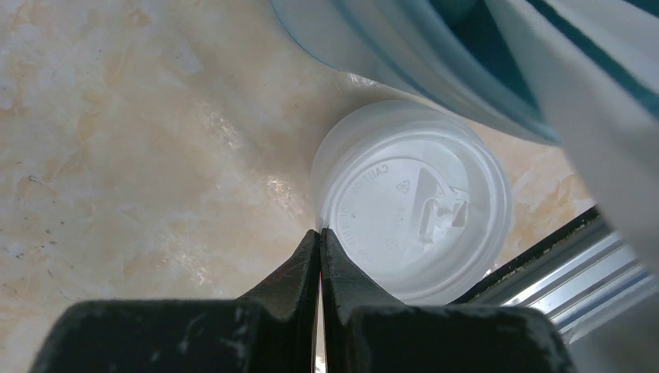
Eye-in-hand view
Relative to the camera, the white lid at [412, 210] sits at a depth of 0.172 metres.
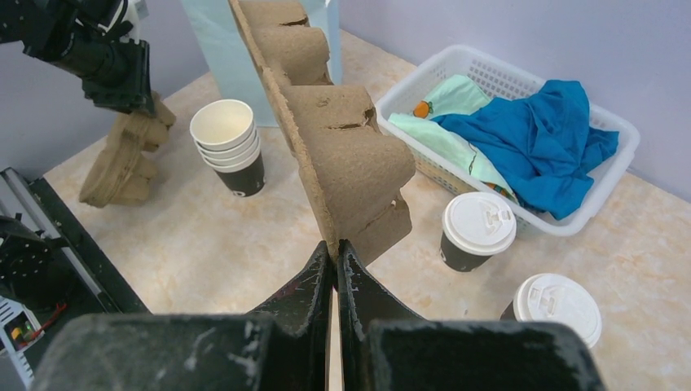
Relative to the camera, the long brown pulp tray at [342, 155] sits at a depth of 0.134 metres.
